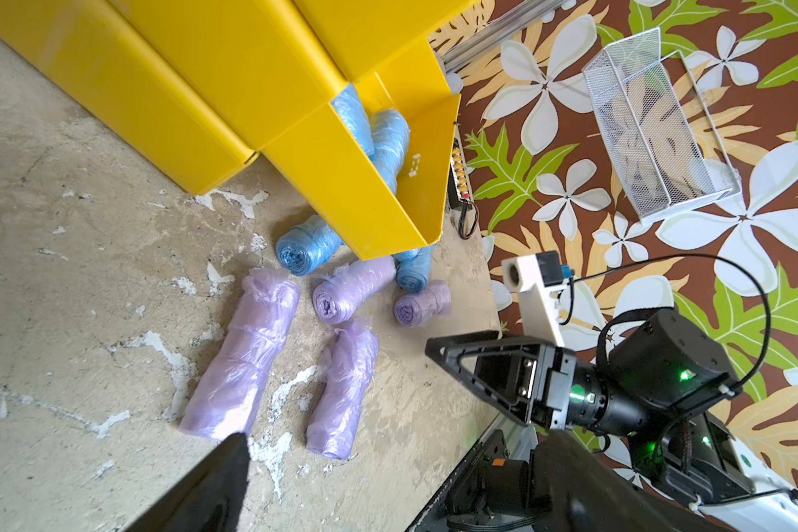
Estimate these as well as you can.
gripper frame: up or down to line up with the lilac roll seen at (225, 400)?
down
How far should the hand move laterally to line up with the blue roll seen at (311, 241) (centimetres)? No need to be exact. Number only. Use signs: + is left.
+7
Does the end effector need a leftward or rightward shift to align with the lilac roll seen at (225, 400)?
left
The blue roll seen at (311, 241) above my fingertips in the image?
yes
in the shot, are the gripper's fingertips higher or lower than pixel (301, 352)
lower
